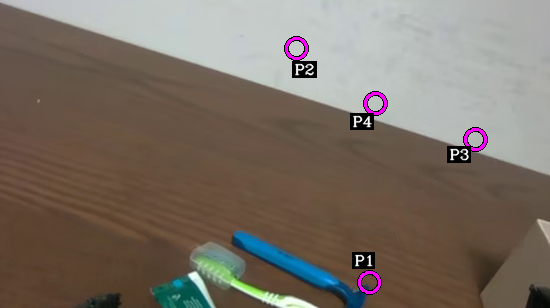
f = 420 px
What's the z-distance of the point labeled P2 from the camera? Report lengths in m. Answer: Looks like 0.586 metres.
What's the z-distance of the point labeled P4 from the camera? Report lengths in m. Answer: The camera is 0.605 metres from the point labeled P4.
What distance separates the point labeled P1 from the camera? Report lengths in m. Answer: 0.336 metres, roughly.
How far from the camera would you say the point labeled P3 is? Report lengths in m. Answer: About 0.605 metres from the camera.
